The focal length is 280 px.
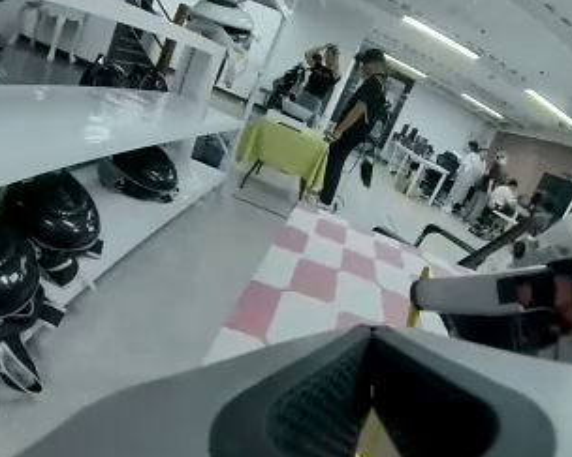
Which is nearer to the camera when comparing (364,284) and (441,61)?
(364,284)

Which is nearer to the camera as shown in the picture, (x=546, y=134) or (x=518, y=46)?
(x=518, y=46)

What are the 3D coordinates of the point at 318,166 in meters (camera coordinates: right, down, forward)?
(0.262, -0.514, 2.314)

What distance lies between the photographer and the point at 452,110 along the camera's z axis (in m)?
4.042

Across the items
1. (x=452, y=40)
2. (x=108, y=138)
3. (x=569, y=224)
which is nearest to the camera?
(x=569, y=224)

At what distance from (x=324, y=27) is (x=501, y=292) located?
522.4 cm

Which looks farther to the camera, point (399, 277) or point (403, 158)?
point (403, 158)

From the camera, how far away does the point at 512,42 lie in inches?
97.26

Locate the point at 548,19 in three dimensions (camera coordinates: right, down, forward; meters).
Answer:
(2.433, -2.021, 1.526)

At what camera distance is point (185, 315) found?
3.869 feet

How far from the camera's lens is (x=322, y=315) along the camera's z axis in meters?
0.343

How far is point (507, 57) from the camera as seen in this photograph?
2943mm

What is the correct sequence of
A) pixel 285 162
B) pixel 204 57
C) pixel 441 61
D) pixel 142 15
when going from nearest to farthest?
pixel 142 15 → pixel 204 57 → pixel 285 162 → pixel 441 61

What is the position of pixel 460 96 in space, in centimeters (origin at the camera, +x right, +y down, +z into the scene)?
(293.5, -228.0, 394.7)

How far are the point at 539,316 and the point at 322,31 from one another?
521.1 centimetres

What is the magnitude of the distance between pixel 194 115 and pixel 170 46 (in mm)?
3885

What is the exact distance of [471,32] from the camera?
2.911m

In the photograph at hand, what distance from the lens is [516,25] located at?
2078 mm

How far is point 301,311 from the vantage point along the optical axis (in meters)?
0.338

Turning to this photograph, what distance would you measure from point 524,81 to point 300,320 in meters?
5.422

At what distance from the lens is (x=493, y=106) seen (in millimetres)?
3650

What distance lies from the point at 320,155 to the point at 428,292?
2193mm

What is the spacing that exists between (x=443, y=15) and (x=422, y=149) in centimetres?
217.4
